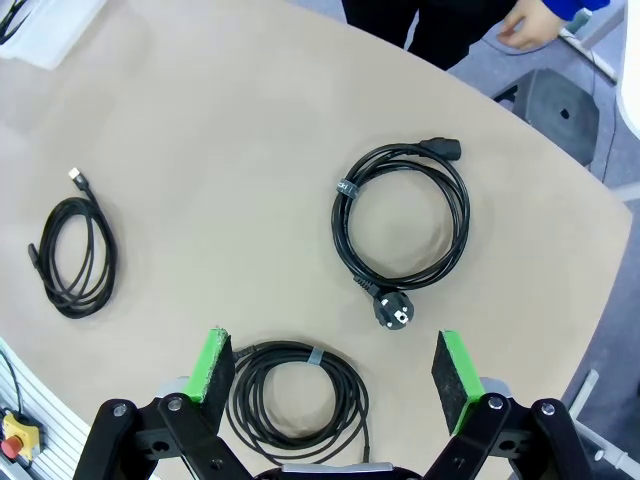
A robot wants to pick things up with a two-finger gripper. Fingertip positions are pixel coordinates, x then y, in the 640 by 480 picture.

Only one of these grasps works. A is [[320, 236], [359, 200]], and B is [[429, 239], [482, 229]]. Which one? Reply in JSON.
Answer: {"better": "B", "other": "finger_hits_object"}

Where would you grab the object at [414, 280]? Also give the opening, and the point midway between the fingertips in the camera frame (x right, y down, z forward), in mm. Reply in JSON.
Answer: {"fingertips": [[418, 257], [432, 293]], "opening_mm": 39, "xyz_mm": [106, 29, 354]}

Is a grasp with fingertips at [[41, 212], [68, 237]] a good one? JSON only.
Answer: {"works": true}

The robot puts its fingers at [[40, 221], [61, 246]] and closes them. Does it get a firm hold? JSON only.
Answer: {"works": true}

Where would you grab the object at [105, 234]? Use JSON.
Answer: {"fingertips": [[73, 272], [91, 281]]}

